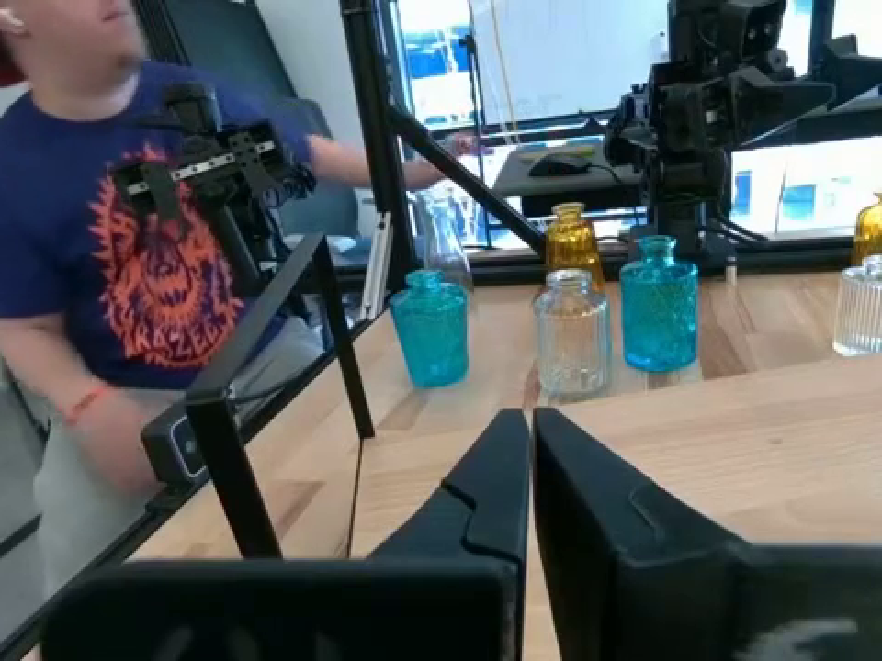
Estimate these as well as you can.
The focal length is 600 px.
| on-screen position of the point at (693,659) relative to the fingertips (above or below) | Below. |
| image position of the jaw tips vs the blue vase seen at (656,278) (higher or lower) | Lower. |
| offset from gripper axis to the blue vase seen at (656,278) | 0.140m to the right, 0.076m down. |
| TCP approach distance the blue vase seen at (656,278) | 0.378m. |
